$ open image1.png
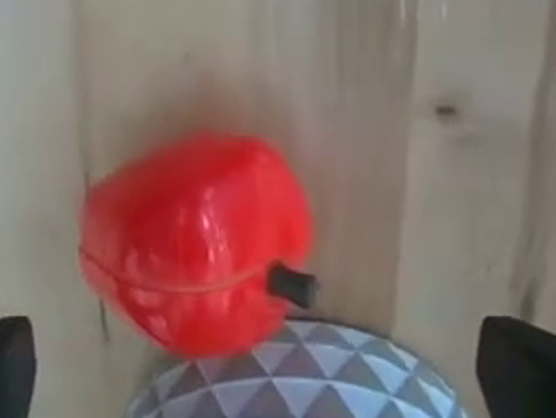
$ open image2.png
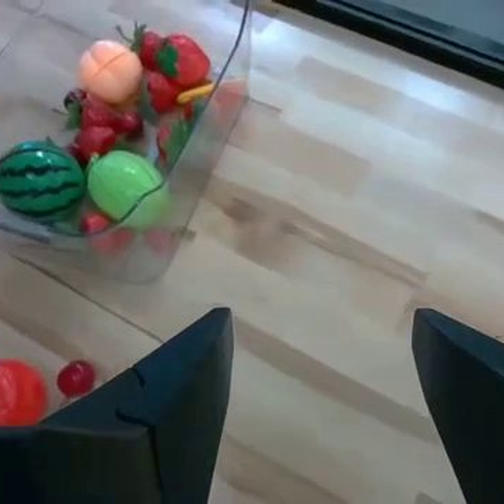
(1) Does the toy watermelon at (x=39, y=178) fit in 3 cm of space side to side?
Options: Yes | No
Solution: No
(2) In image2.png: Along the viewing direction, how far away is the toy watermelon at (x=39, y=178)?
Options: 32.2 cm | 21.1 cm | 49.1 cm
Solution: 32.2 cm
